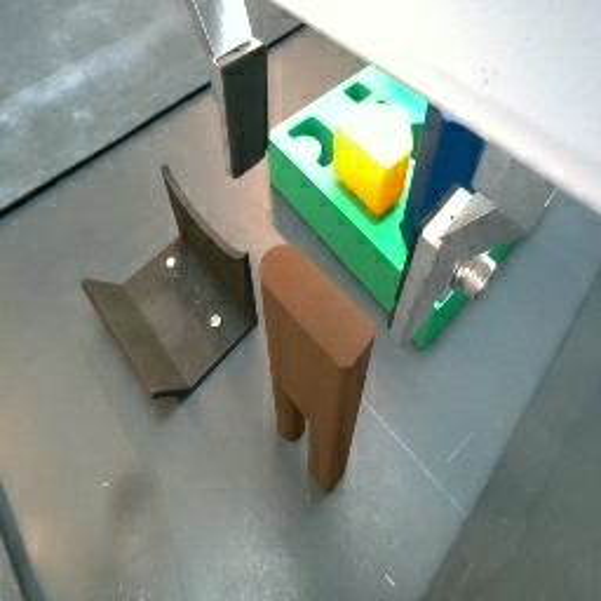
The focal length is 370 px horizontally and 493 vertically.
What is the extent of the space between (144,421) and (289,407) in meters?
0.134

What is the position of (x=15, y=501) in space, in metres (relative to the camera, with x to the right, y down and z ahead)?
(-0.215, 0.115, 0.282)

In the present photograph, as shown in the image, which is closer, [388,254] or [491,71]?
[491,71]

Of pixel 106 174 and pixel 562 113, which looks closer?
pixel 562 113

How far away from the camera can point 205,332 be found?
1.113 ft

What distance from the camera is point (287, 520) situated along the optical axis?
27.3cm

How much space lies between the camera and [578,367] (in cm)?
29.6

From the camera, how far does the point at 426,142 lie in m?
0.268

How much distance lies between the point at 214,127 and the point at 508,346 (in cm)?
39.7

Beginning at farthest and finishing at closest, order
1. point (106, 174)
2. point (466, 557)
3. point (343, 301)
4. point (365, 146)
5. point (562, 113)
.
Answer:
point (106, 174) > point (365, 146) > point (466, 557) > point (343, 301) > point (562, 113)

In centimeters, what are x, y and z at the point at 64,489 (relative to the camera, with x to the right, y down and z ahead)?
(-17.9, 11.0, 28.5)

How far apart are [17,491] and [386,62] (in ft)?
1.139

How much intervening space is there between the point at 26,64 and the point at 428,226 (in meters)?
0.518

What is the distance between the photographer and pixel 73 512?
0.277 meters

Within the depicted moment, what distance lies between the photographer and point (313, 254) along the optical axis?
387 mm

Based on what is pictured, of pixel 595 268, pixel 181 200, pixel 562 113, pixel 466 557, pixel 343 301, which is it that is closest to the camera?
pixel 562 113

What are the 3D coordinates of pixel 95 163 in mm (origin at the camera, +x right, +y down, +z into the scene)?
(-252, -133, 463)

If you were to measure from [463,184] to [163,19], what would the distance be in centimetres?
44.7

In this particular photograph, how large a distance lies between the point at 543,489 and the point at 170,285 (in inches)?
13.02

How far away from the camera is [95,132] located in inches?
18.20

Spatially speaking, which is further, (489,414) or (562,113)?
(489,414)

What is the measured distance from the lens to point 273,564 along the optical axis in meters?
0.260

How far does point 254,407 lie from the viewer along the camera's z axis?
31.3cm
